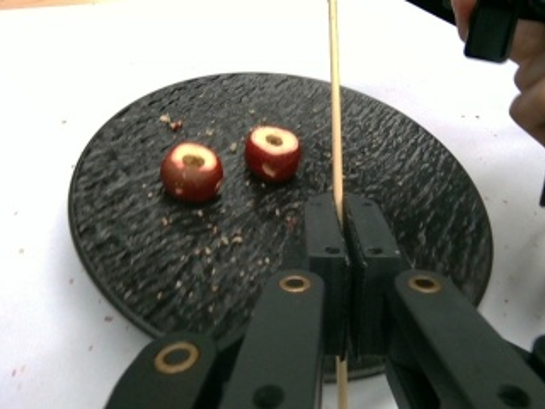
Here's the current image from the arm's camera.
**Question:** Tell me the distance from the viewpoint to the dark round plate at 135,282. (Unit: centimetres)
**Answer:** Roughly 14.3 centimeters.

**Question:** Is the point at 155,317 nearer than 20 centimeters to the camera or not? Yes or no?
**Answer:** Yes.

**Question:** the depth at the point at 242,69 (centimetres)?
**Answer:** Roughly 31.0 centimeters.

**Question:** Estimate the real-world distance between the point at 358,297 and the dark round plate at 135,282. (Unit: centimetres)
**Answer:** Roughly 9.6 centimeters.

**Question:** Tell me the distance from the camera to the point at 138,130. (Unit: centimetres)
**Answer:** Roughly 20.8 centimeters.

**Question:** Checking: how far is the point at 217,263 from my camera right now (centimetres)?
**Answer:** Roughly 16.3 centimeters.

